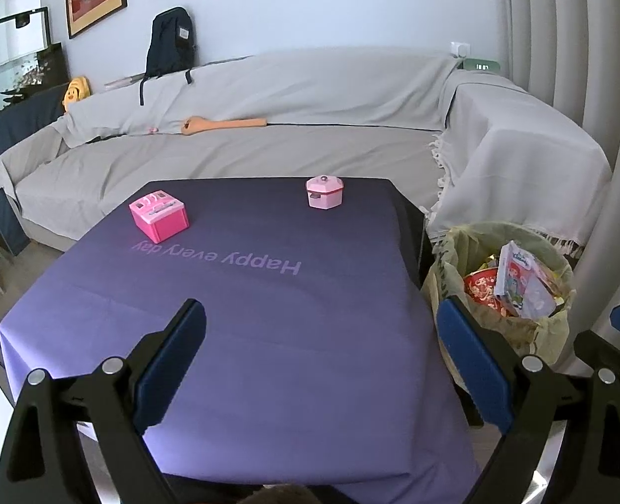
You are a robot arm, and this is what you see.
### Determine whether pixel column 159, row 45 or pixel column 244, row 154 is closer to the camera.
Pixel column 244, row 154

### Is pixel column 489, row 51 at a shallower depth than pixel column 139, row 80?
Yes

### I want to know how far pixel column 207, row 28 is from the camera. (in millimetres)
1163 mm

### What is the distance between the camera and pixel column 352, row 324 in millimetres?
315 mm

